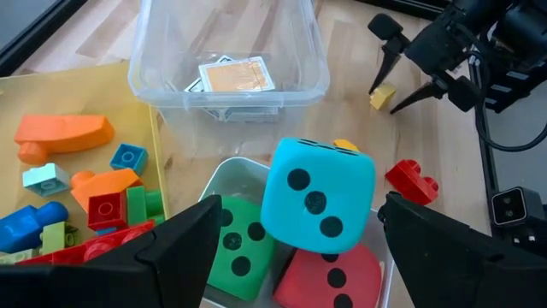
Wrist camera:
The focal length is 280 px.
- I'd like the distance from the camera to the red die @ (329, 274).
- 9.8 inches
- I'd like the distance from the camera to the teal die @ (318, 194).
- 8.2 inches
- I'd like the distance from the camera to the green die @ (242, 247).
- 9.9 inches
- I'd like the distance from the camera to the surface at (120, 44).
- 18.4 inches
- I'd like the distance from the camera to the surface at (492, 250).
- 2.4 inches
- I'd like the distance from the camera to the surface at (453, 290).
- 2.7 inches
